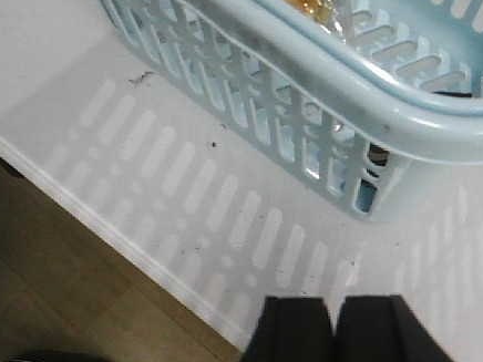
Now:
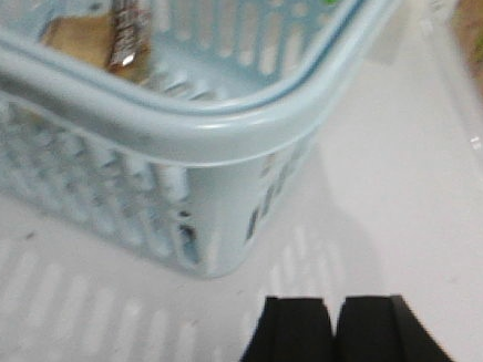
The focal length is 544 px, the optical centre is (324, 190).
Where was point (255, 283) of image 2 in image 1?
[412, 238]
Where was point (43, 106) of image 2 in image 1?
[293, 70]
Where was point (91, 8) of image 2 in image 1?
out of view
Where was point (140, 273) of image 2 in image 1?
[303, 204]
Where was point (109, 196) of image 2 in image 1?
[302, 137]
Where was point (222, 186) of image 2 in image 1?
[428, 166]
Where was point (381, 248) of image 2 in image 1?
out of view
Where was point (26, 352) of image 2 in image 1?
[197, 255]
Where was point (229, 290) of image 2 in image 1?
[383, 240]
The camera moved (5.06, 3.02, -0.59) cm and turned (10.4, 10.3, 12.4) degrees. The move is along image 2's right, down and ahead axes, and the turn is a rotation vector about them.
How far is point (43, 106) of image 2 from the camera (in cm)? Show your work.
In image 1: (293, 70)
Lens distortion: small
Without the rotation = (293, 70) rotated by (-10.4, -10.3, -12.4) degrees = (180, 188)
Shift in x = 180 - 43 = 137 px
Pixels from centre = 180 - 324 = -144 px
Depth = (focal length × move right - pixels from centre × move ahead) / shift = (544 × 5.06 - (-144) × (-0.59)) / 137 = (2752.64 - 84.96) / 137 = 2667.68 / 137 = 19.5 cm
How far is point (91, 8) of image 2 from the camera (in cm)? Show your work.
In image 1: out of view, so can't triangulate
Estimated depth ≈ 45.9 cm
